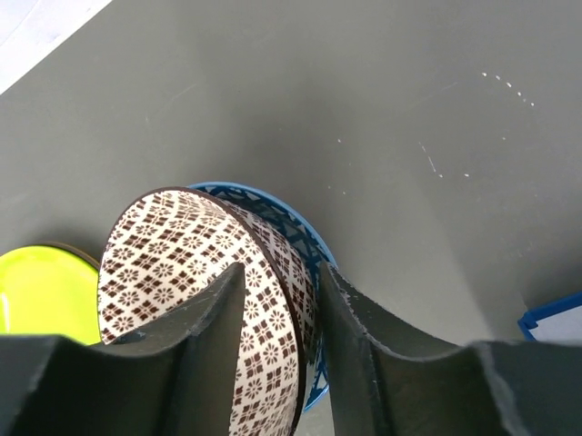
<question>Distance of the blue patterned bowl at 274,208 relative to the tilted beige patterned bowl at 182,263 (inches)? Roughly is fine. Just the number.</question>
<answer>2</answer>
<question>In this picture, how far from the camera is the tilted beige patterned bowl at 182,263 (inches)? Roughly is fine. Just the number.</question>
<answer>7</answer>
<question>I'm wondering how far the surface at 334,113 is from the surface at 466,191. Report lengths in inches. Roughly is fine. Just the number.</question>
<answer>3</answer>
